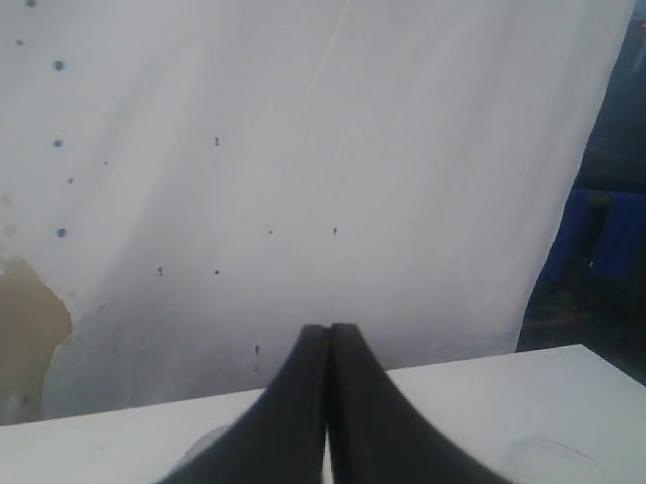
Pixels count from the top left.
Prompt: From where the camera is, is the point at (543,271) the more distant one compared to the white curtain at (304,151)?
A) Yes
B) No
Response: A

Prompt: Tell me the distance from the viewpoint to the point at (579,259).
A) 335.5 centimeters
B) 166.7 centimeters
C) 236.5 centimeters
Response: B

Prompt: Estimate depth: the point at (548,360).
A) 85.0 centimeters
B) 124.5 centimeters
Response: A

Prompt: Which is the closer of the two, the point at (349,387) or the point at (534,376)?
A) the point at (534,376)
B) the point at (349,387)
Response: B

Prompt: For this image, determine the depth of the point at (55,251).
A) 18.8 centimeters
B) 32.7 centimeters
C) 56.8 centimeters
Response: C

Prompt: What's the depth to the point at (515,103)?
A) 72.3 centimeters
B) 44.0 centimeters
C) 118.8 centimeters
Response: A

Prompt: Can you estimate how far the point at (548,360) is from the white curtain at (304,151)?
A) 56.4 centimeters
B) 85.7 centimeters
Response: A

